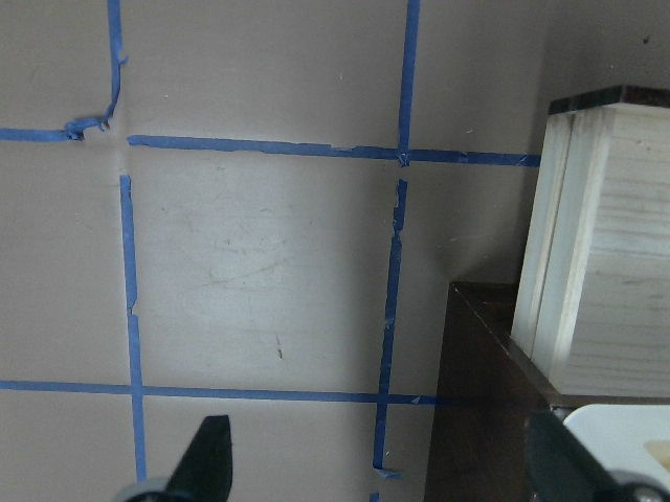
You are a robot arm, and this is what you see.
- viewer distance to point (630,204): 30.9cm
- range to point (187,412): 47.8cm
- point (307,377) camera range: 47.1cm
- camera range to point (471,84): 40.5cm
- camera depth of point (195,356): 46.3cm
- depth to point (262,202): 42.7cm
